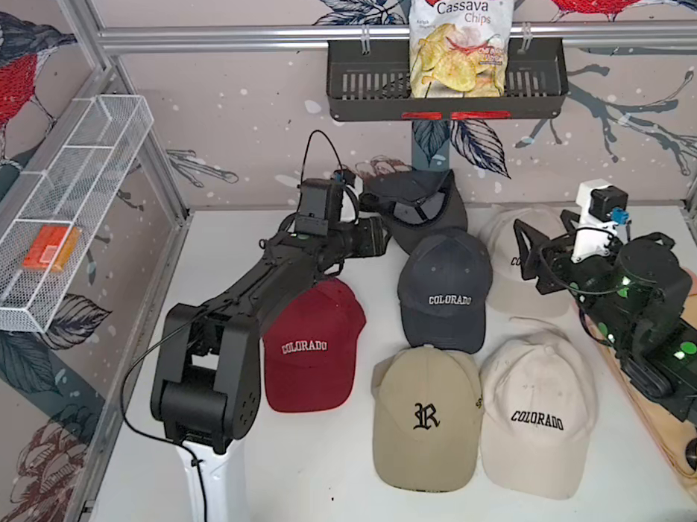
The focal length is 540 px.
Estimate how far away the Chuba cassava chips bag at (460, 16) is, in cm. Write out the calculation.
Actual size ≈ 16.7 cm
Edge pixels: (408, 16), (512, 16)
Apparent size = 512 - 408 = 104 px
Depth = focal length * actual size / apparent size = 540 * 16.7 / 104 = 86.7 cm
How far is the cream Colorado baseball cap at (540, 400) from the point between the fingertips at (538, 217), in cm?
32.0
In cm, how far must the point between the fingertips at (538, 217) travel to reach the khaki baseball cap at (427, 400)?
34.5
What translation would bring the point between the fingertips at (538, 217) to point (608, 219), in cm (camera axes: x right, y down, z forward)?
4.3, 1.1, -13.8
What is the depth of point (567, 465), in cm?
85.6
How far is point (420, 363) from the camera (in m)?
0.889
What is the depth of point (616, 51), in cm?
102.2
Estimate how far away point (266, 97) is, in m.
1.080
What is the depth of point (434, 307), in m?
0.988
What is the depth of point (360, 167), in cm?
120.9
